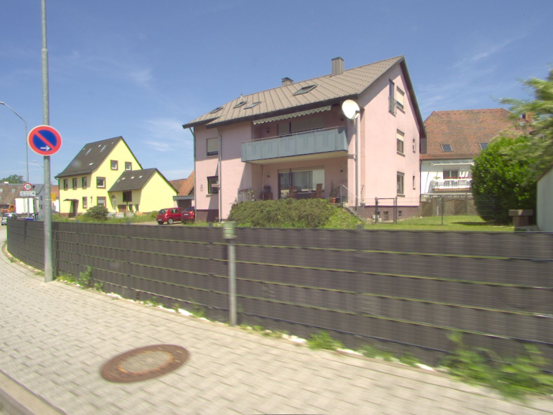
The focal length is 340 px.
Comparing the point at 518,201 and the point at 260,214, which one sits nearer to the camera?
the point at 518,201

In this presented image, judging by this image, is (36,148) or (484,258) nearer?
(484,258)

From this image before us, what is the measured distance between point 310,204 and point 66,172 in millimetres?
52619

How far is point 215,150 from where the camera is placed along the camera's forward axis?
26.3 meters

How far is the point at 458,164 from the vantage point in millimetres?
37055

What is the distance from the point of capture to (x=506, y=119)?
6677 millimetres

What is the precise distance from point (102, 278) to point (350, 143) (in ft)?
46.1

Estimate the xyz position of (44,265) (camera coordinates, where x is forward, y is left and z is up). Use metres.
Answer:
(8.44, 5.67, -1.37)

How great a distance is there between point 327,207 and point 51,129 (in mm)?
12144

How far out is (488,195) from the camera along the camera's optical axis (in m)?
14.3

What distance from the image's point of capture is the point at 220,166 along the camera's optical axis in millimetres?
23718

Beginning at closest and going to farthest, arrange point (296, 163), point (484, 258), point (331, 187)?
1. point (484, 258)
2. point (331, 187)
3. point (296, 163)

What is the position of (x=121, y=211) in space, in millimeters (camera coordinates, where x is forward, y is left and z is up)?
(47392, 21371, -560)

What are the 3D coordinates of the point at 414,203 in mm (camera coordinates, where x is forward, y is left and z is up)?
(27154, -11232, 305)

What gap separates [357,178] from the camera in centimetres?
1748

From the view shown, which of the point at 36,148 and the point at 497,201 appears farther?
the point at 497,201

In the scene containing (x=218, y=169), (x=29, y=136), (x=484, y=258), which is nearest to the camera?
(x=484, y=258)

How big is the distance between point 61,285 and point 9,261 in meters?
4.91

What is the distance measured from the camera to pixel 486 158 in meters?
14.6

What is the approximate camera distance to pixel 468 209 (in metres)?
30.6

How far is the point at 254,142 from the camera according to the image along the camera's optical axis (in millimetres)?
22133

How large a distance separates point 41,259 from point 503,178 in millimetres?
16206

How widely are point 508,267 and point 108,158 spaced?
5725 cm
